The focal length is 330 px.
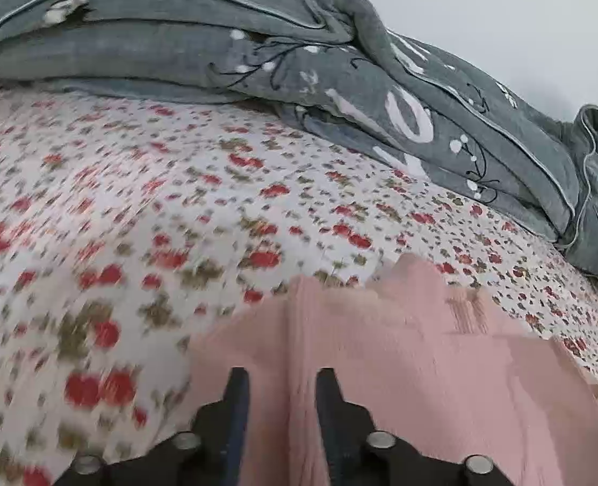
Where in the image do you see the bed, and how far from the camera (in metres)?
[73,243], 0.201 metres

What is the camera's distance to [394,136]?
1.510 ft

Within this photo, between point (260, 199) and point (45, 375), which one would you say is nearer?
point (45, 375)

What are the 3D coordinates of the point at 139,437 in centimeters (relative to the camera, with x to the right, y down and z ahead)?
(-7.9, 9.3, 12.8)

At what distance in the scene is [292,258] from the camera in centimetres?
26.4

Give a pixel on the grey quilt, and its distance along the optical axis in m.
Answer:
(233,44), 0.380 m

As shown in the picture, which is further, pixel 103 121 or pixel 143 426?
pixel 103 121

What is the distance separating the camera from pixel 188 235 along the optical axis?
0.24 meters

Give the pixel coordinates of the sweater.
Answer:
[422,393]

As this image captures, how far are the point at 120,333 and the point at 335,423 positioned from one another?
0.14 meters

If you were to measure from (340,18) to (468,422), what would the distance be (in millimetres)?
530

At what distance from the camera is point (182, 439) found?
0.07m

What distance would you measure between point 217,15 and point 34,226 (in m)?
0.34

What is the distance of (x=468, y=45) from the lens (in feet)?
2.10

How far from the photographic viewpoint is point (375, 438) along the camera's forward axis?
0.239 ft

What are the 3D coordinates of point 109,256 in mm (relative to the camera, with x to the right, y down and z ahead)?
(-130, 5, 202)

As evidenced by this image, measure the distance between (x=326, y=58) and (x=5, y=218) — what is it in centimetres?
41.4

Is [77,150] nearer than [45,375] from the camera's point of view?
No

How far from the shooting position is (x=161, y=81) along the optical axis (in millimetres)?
414

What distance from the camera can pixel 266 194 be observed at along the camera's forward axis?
32.6 centimetres
